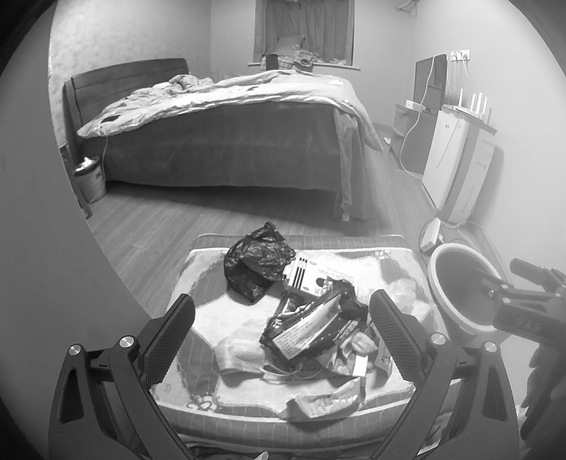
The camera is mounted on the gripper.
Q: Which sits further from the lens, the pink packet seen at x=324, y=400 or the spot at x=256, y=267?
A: the spot at x=256, y=267
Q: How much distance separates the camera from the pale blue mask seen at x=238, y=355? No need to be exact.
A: 0.27 metres
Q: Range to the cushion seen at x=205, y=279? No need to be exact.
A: 0.40 metres
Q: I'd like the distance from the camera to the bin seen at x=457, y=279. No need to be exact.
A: 0.46 metres
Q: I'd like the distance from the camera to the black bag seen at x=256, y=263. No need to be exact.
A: 0.39 metres
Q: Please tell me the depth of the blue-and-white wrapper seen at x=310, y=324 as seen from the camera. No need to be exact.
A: 0.26 metres
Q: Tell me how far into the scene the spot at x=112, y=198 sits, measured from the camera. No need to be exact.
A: 1.12 metres
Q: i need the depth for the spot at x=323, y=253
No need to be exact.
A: 0.45 metres
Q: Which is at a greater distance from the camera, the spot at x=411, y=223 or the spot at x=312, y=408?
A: the spot at x=411, y=223
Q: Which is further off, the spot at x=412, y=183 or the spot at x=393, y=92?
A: the spot at x=393, y=92
